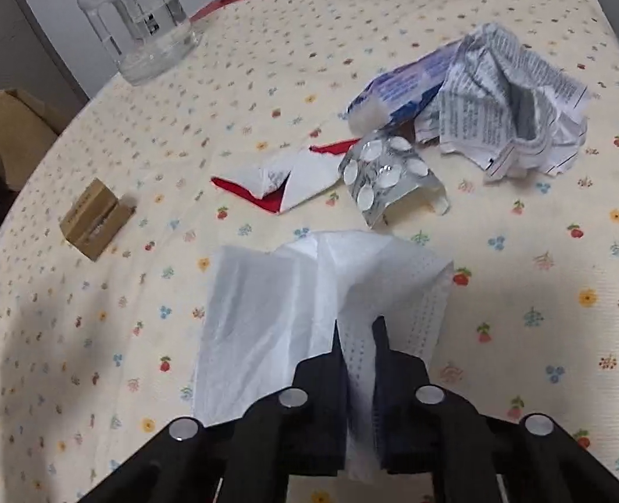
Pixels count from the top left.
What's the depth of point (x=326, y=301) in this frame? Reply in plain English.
From the lens, point (x=326, y=301) is about 5.2 in away.
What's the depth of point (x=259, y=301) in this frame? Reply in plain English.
From the lens, point (x=259, y=301) is about 5.8 in away.
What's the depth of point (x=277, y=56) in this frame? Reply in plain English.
From the lens, point (x=277, y=56) is about 11.5 in away.
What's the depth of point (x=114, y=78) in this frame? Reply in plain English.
From the lens, point (x=114, y=78) is about 19.1 in away.
